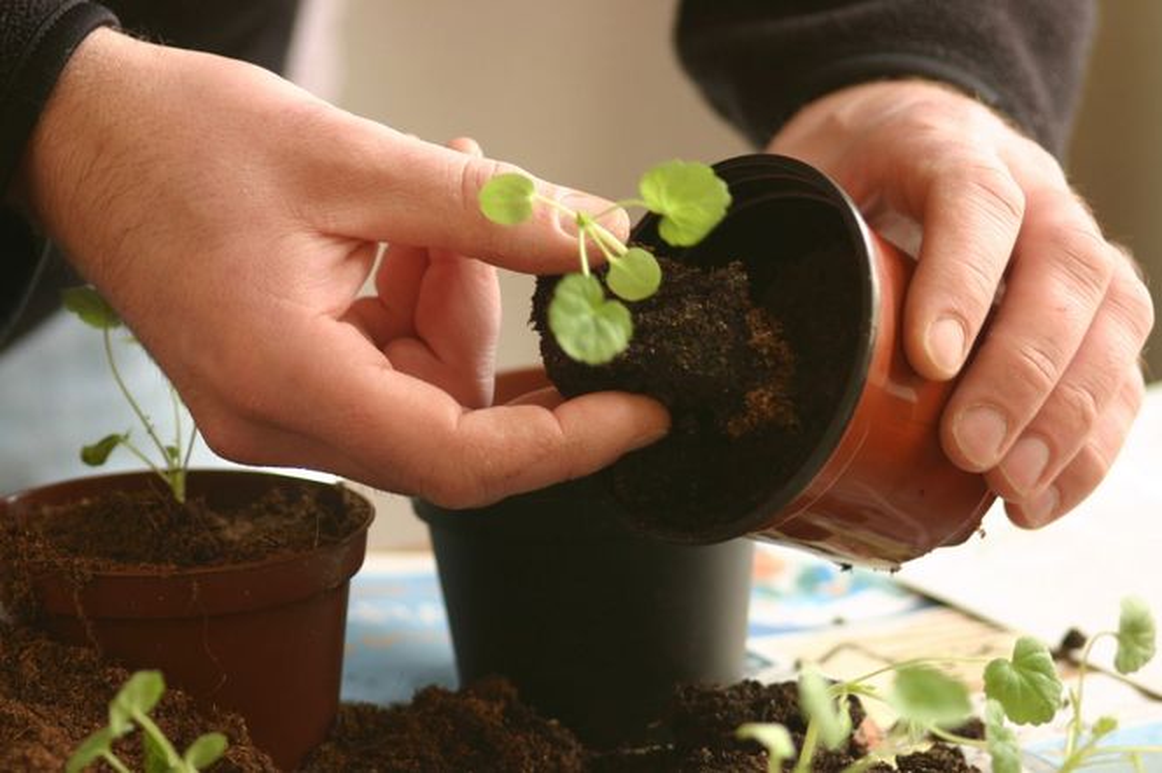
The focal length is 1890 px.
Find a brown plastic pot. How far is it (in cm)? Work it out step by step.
Location: (875, 399)
Edges: (774, 158), (896, 564)
Size in pixels = sqrt((896 - 774)^2 + (564 - 158)^2) = 424 px
Real size ≈ 9.7 cm
Depth = focal length * real size / size in pixels = 1890 * 9.7 / 424 = 43.2 cm
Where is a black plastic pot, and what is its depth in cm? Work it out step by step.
Location: (587, 605)
Edges: (436, 557), (744, 654)
Size in pixels = sqrt((744 - 436)^2 + (654 - 557)^2) = 323 px
Real size ≈ 9.0 cm
Depth = focal length * real size / size in pixels = 1890 * 9.0 / 323 = 52.7 cm
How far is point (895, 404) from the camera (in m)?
0.422
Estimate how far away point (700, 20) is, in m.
0.701
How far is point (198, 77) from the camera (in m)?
0.441
